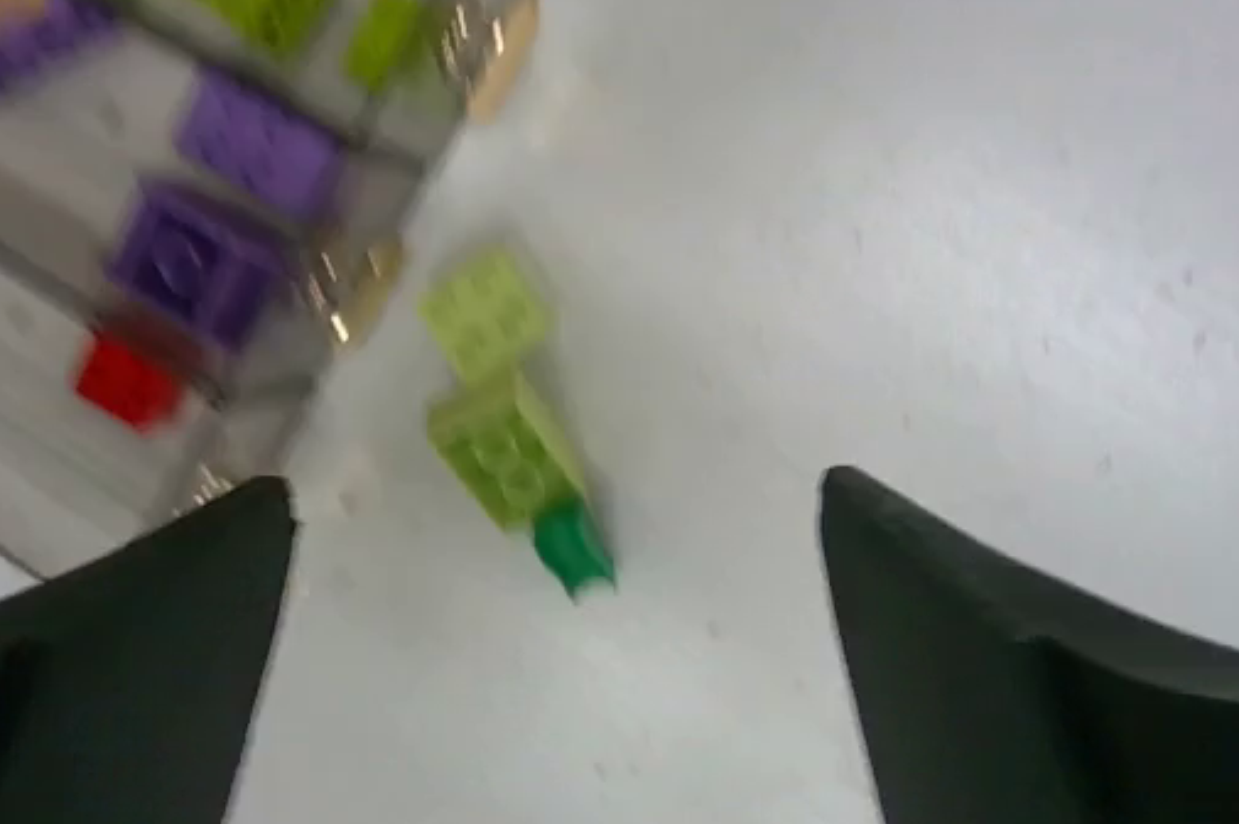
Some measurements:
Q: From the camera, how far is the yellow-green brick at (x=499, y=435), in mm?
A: 289
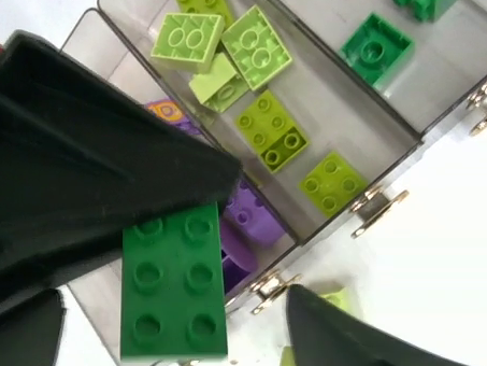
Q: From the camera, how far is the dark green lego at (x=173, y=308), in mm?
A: 120
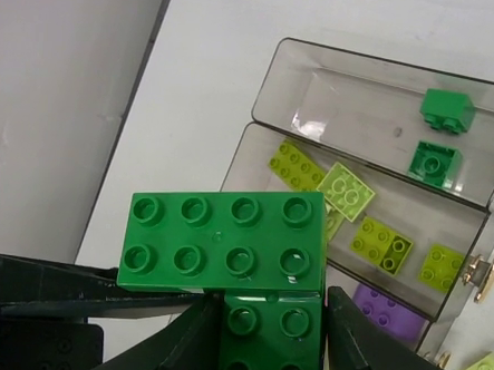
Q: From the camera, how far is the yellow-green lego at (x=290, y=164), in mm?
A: 409
